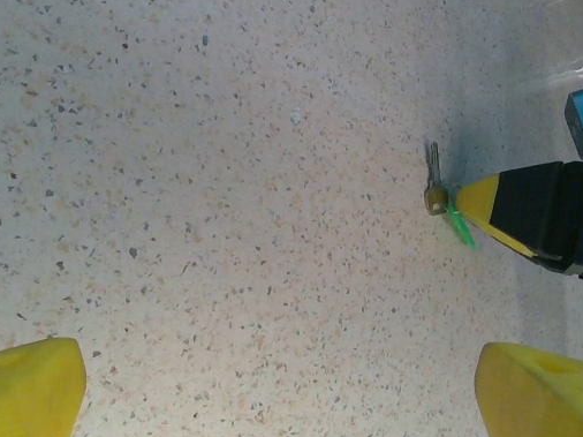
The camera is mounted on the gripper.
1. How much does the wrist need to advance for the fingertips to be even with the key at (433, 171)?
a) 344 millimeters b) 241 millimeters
b)
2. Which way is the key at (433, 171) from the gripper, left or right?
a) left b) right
b)
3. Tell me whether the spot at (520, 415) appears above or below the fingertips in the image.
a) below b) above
a)
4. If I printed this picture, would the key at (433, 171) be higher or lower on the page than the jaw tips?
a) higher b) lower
a)
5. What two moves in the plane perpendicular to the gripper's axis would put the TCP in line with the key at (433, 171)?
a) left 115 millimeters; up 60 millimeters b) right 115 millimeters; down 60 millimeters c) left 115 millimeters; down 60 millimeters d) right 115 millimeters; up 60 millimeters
b)
